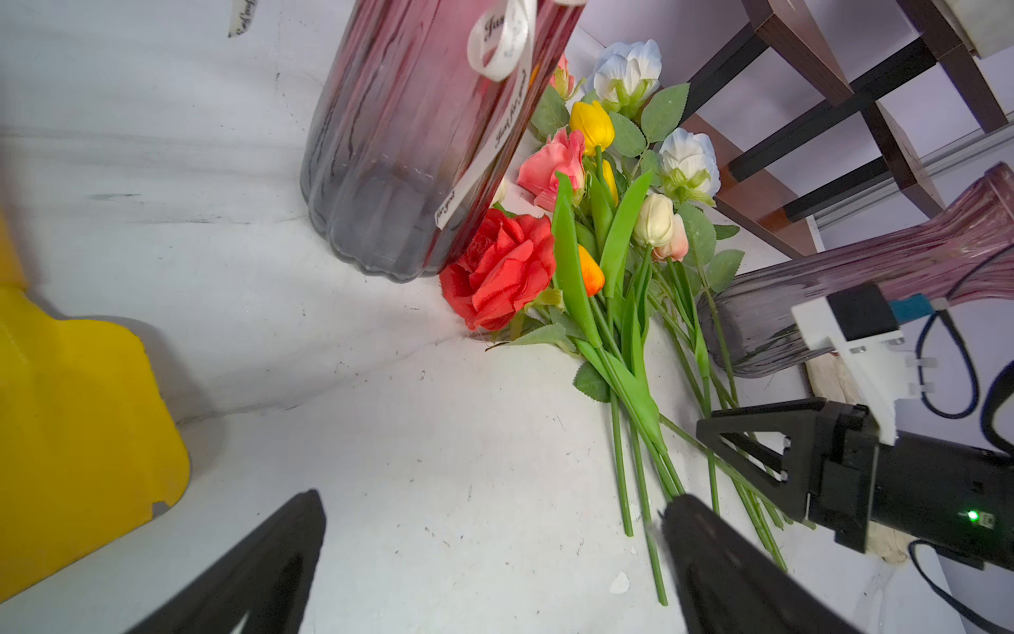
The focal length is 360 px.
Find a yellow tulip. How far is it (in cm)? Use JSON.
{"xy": [589, 117], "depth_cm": 30.7}
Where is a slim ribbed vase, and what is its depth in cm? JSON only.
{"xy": [920, 258], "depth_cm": 25.9}
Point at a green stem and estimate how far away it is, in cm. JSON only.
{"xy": [635, 443], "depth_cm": 27.5}
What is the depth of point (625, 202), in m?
0.298
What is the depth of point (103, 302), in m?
0.154
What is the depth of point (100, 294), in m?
0.155
